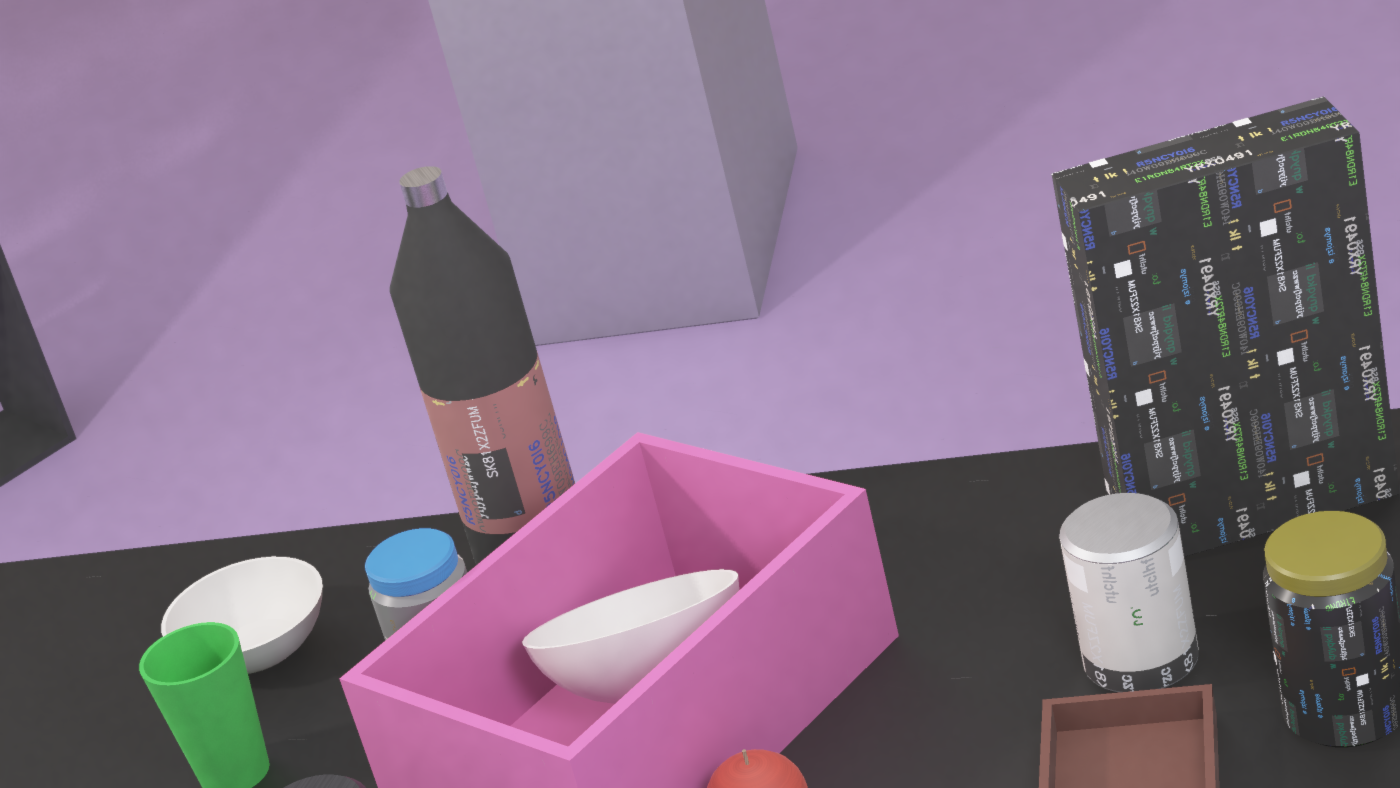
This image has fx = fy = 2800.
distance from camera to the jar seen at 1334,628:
164 cm.
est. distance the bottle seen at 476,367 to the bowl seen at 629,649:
28 cm.
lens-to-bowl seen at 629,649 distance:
178 cm.
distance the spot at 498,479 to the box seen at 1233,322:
54 cm.
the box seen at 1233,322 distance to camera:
181 cm.
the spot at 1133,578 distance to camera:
173 cm.
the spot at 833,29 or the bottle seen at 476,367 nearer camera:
The bottle seen at 476,367.
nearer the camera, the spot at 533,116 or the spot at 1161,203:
The spot at 1161,203.
